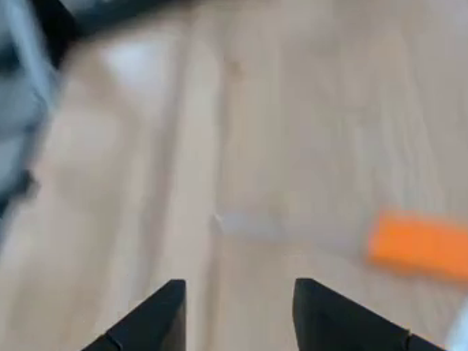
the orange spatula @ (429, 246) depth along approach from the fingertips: 122 millimeters
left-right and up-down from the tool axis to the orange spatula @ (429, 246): right 116 millimeters, then down 40 millimeters
